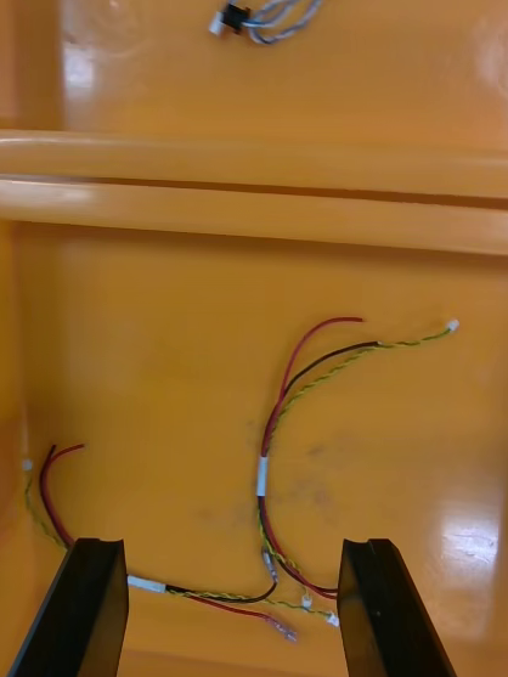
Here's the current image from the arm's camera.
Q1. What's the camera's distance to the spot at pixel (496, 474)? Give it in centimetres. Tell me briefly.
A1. The spot at pixel (496, 474) is at a depth of 26 cm.

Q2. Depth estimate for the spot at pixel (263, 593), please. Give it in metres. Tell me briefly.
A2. The z-distance from the camera to the spot at pixel (263, 593) is 0.28 m.

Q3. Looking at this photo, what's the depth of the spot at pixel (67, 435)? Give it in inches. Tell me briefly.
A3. The spot at pixel (67, 435) has a depth from the camera of 10 in.

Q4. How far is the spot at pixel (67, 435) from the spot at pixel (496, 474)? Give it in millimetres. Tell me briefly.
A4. From the spot at pixel (67, 435) to the spot at pixel (496, 474) it is 231 mm.

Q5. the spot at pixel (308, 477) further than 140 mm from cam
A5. yes

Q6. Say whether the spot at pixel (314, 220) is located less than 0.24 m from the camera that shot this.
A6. yes

